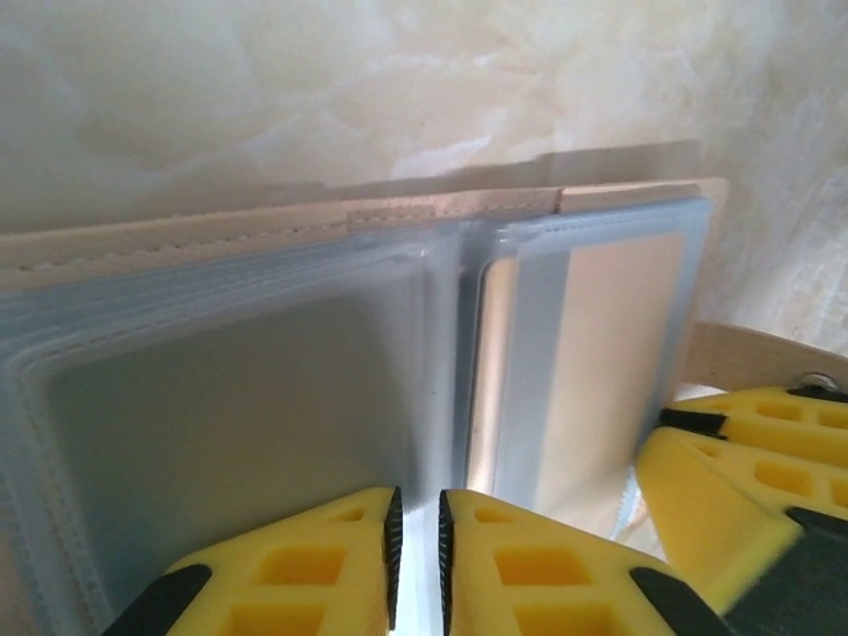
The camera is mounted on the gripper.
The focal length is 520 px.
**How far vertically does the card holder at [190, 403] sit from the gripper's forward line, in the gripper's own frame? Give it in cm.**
You need 3.5 cm up.

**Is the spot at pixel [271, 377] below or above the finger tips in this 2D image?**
The spot at pixel [271, 377] appears above the finger tips in the 2D image.

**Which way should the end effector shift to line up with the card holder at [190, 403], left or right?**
Left, I think.

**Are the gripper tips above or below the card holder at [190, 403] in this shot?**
The gripper tips appear below the card holder at [190, 403] in the shot.

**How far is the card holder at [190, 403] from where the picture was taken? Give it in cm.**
Looks like 6.4 cm.

